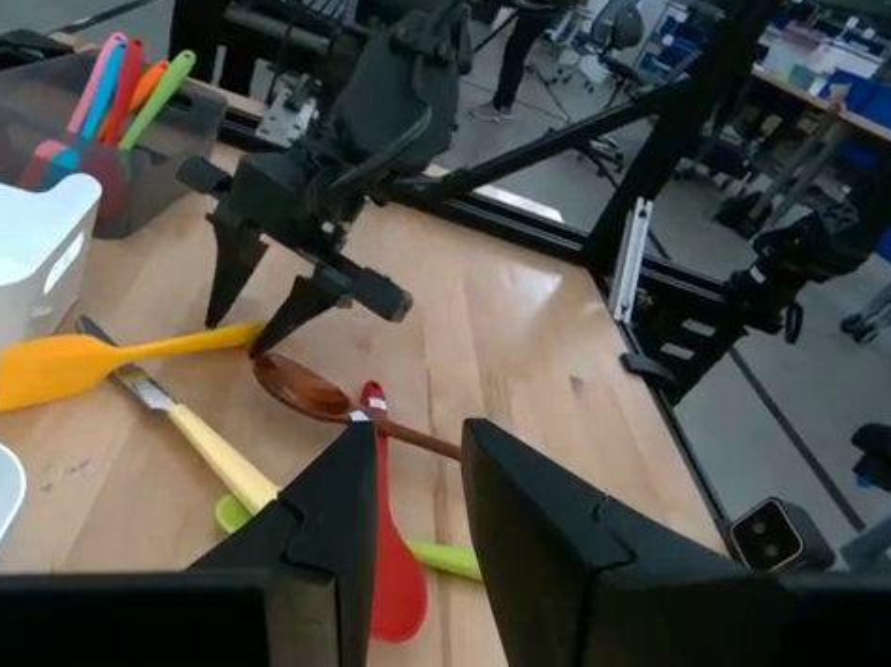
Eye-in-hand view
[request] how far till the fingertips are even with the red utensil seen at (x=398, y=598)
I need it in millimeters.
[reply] 130 mm
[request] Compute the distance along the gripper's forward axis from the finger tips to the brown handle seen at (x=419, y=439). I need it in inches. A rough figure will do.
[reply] 10 in
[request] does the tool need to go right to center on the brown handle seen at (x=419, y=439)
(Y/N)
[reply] Y
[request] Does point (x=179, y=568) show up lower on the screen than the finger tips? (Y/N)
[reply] Y
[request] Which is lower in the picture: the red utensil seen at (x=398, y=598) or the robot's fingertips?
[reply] the red utensil seen at (x=398, y=598)
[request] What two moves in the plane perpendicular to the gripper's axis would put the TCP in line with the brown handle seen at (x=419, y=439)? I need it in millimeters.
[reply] right by 27 mm / down by 140 mm
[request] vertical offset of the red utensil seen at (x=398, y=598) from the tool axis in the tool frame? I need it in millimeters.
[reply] down by 159 mm
